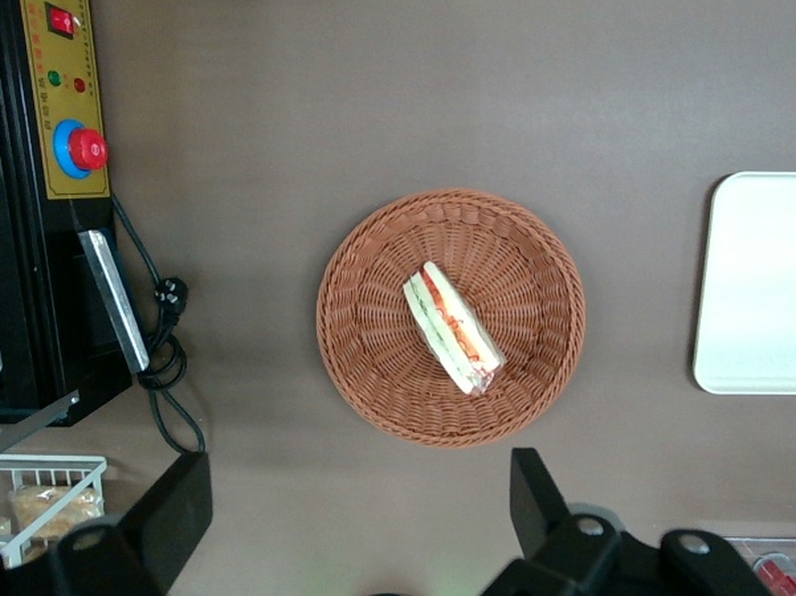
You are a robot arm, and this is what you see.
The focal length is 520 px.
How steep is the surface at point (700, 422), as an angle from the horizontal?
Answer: 0°
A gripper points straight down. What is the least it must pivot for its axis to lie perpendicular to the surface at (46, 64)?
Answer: 88°
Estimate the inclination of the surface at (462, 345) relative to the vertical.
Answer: 51°
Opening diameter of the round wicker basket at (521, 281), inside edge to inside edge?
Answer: 0.276 m
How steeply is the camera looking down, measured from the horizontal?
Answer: 76°
